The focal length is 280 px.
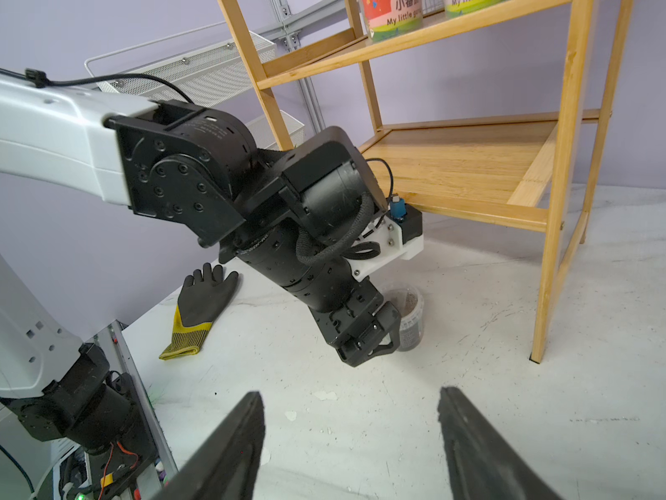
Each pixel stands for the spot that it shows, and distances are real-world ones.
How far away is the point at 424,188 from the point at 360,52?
0.494 feet

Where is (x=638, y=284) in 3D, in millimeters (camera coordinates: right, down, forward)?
(379, 40, 325)

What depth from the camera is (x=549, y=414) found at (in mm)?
267

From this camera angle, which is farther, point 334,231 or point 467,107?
point 467,107

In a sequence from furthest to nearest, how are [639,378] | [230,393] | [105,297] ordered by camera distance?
[105,297] > [230,393] > [639,378]

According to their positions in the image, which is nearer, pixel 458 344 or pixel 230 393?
pixel 458 344

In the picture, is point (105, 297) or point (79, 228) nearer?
point (79, 228)

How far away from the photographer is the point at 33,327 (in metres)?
0.315

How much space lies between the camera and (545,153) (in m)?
0.284

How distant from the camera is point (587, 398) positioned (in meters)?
0.265

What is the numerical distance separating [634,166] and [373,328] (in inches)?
21.86

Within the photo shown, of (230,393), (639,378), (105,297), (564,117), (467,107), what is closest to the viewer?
(564,117)

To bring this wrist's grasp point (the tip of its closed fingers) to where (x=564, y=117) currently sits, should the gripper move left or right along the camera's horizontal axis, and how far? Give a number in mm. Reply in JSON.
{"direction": "right", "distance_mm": 138}

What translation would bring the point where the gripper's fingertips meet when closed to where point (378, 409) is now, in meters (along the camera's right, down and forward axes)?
(0.048, 0.126, 0.233)

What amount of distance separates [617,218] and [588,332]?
22.3 cm

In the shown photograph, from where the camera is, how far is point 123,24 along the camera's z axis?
578mm

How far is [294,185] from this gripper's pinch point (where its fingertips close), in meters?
0.131

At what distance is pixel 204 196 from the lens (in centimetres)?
17.3

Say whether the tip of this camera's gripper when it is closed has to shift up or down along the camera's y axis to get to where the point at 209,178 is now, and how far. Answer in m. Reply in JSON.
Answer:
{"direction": "up", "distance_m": 0.088}

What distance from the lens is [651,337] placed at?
28.2cm

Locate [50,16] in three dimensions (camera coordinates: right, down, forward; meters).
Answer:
(-0.497, -0.384, 0.515)

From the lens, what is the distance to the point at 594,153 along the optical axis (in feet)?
1.056

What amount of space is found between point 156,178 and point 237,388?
0.340 metres

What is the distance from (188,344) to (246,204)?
0.425 m

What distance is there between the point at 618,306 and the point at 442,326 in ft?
0.670

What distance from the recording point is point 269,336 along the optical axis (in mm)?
477

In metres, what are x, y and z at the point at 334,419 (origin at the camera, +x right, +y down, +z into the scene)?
(0.003, 0.188, 0.339)
